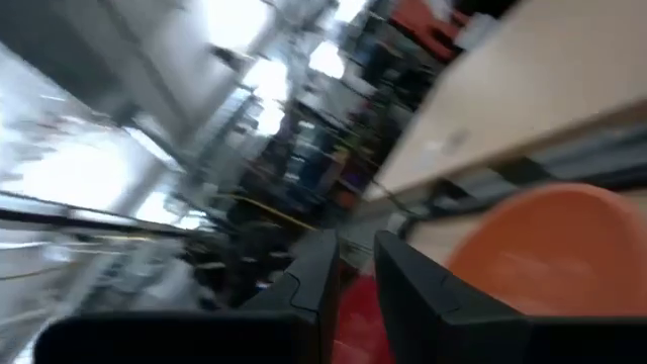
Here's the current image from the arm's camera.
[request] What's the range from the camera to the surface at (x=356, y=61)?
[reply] The camera is 399.6 cm from the surface at (x=356, y=61).
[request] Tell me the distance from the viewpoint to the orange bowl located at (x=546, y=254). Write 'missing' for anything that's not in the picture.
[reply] It's 28.2 cm away.
